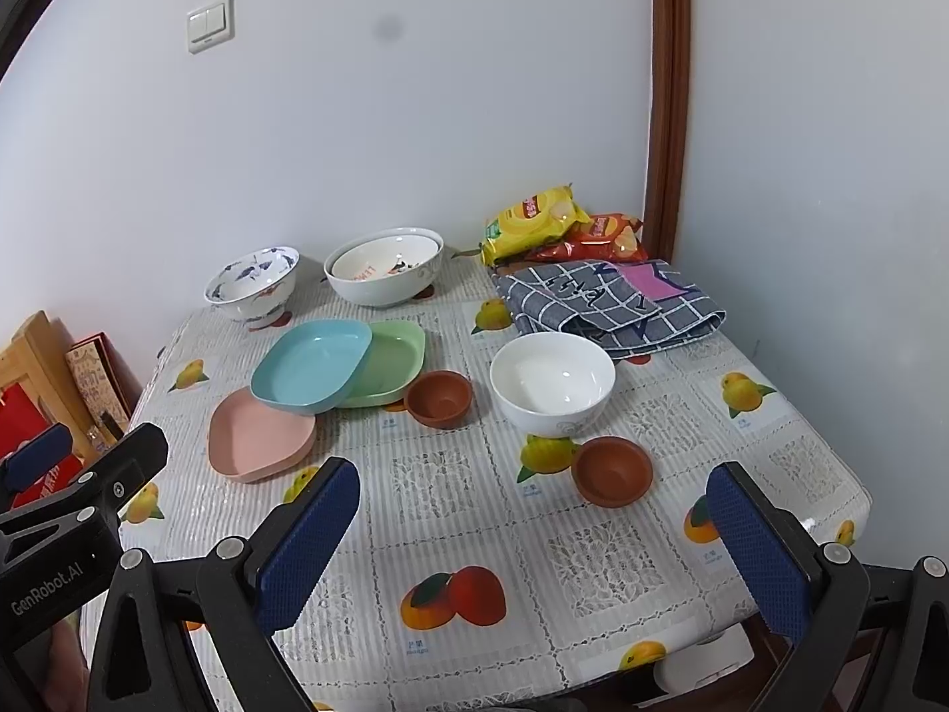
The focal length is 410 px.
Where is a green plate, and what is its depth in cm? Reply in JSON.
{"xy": [397, 346], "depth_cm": 51.2}
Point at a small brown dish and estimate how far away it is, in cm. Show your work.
Location: (612, 469)
Edge pixels: (571, 472), (652, 472)
Size in pixels = 652 - 571 = 81 px
True size ≈ 7.1 cm
Distance from the camera = focal length · true size / size in pixels = 410 · 7.1 / 81 = 35.9 cm
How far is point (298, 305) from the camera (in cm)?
60.7
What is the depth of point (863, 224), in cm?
37.4
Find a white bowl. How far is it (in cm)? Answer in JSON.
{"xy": [553, 383], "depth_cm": 44.5}
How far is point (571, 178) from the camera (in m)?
0.73
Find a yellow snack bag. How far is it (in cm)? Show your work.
Location: (538, 220)
Edge pixels: (482, 247), (575, 203)
Size in pixels = √((575 - 482)² + (247 - 203)²) = 103 px
True size ≈ 16.3 cm
Distance from the camera = focal length · true size / size in pixels = 410 · 16.3 / 103 = 64.9 cm
